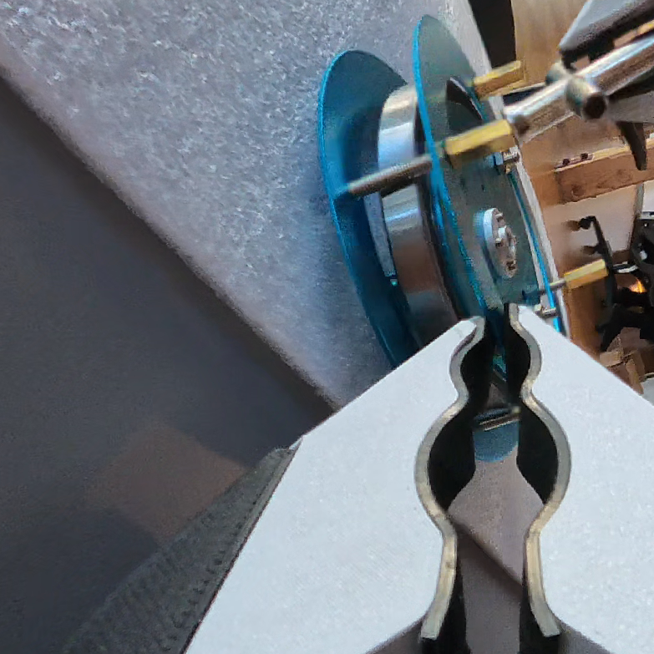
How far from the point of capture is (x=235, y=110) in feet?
0.496

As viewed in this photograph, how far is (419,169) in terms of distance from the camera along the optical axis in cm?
14.8

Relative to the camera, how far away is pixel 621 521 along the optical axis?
0.245ft

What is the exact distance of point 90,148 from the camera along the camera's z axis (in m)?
0.121

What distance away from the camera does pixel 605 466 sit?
84 mm

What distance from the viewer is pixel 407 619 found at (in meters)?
0.069

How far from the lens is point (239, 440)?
0.134 meters
